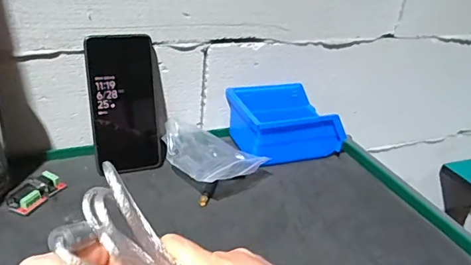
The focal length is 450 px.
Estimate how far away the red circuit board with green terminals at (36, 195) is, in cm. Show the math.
Edge pixels: (9, 209), (57, 175)
True span ≈ 6.4 cm
Span in pixels = √((57 − 9)² + (209 − 175)²) = 59 px
Distance = focal length × true span ÷ span in pixels = 450 × 6.4 ÷ 59 = 48.8 cm
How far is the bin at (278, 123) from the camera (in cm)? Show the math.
Edge pixels: (229, 134), (346, 135)
True span ≈ 16.1 cm
Span in pixels = √((346 − 229)² + (135 − 134)²) = 117 px
Distance = focal length × true span ÷ span in pixels = 450 × 16.1 ÷ 117 = 61.9 cm
